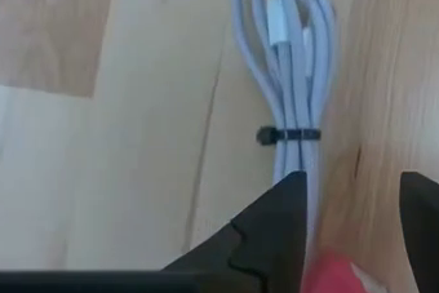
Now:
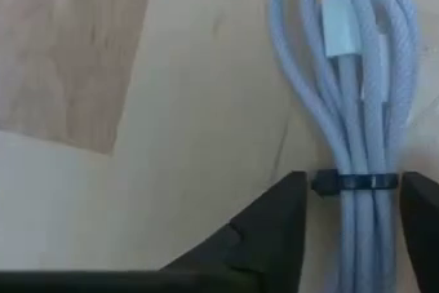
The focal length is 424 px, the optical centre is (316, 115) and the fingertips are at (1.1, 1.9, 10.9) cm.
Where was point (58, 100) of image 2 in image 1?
[52, 63]
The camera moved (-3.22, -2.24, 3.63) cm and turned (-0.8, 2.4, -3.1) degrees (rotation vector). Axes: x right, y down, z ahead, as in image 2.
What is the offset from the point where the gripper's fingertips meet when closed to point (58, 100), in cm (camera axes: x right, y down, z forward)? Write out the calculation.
Match in image 1: (52, 63)
Lens distortion: small
Corrected for the turn = (52, 63) rotated by (0.8, -2.4, 3.1) degrees = (30, 40)
Shift in y = 40 - 100 = -60 px
Pixels from centre = 40 - 115 = -75 px
Depth = (focal length * move down - pixels from centre * move ahead) / shift = (424 * (-2.24) - (-75) * 3.63) / (-60) = (-949.76 - (-272.25)) / (-60) = -677.51 / (-60) = 11.3 cm
Right of the camera = (x - centre x) * depth / focal length = (58 - 316) * 11.3 / 424 = -6.9 cm
Down from the camera = (y - centre y) * depth / focal length = (100 - 115) * 11.3 / 424 = -0.4 cm
From the fingertips = (right, down, depth) - fingertips = (-6.9, -0.4, 11.3) - (1.1, 1.9, 10.9) = (-8.0, -2.3, 0.4) cm
Between the fingers? no
